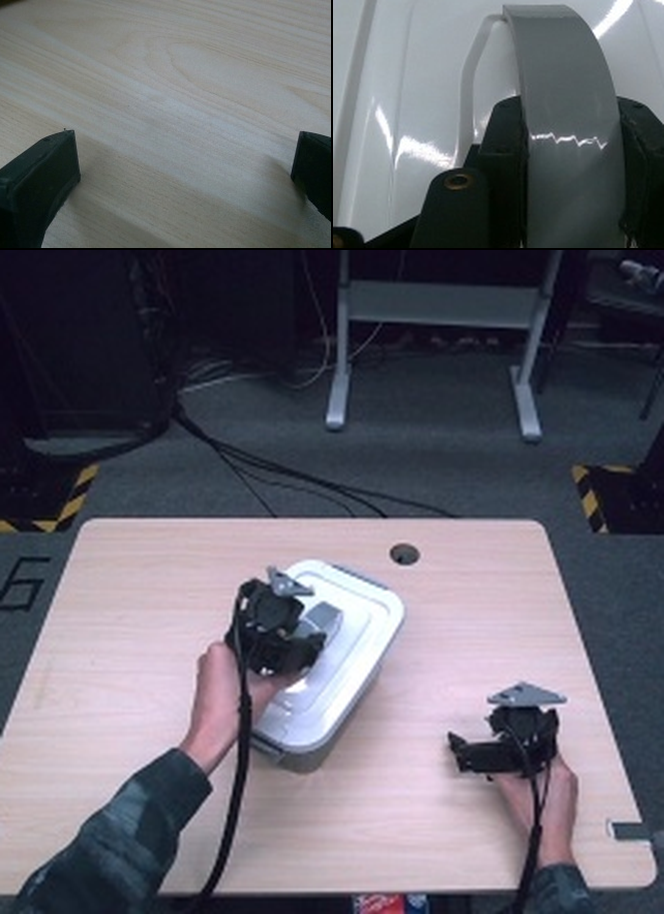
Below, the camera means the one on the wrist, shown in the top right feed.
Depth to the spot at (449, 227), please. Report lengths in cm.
6.1
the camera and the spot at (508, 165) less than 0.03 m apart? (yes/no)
no
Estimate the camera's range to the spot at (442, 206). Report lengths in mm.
66
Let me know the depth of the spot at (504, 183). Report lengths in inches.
3.1
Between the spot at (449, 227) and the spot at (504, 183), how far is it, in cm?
2.0
